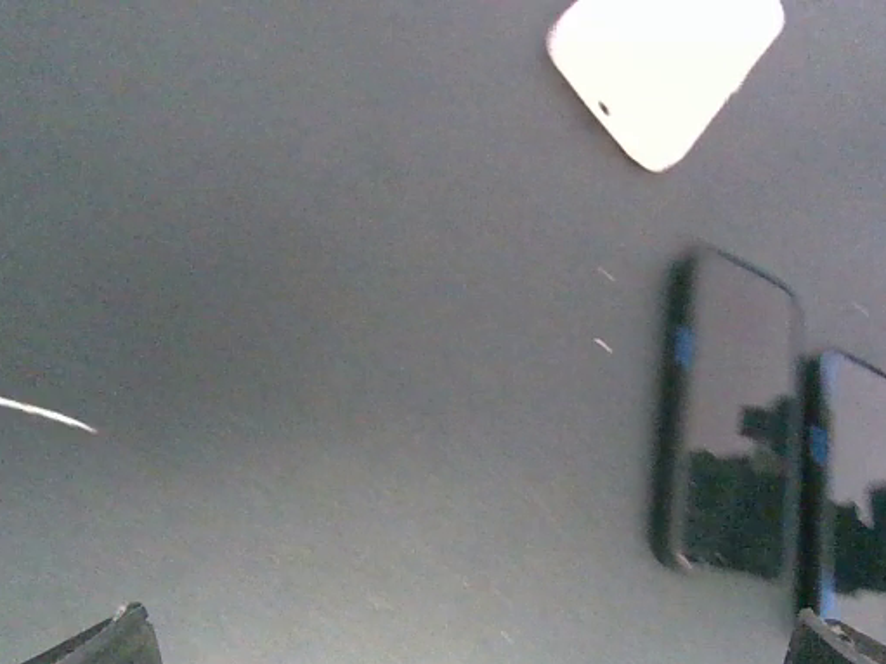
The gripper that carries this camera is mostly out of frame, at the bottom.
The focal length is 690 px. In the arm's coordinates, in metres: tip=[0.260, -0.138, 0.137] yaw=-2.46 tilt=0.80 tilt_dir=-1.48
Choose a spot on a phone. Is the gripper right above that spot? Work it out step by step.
Phone: at (727, 468)
Spot straight below the gripper: (264, 599)
Gap right in the picture ≈ 0.193 m
Gap up in the picture ≈ 0.052 m
Picture right, in the arm's axes = (cos(yaw), sin(yaw)) = (cos(-2.46), sin(-2.46)) = (-0.777, -0.630)
Picture up, in the arm's axes = (-sin(yaw), cos(yaw)) = (0.630, -0.777)
Move = gap right × picture right + gap up × picture up = 0.193 × (-0.777, -0.630) + 0.052 × (0.630, -0.777) = (-0.117, -0.162) m
Goal = tip + move = (0.260, -0.138) + (-0.117, -0.162) = (0.143, -0.300) m
Distance to move = √((-0.117)² + (-0.162)²) = 0.200 m
Lined up (within 0.02 m)? 0.200 ≥ 0.02, so no
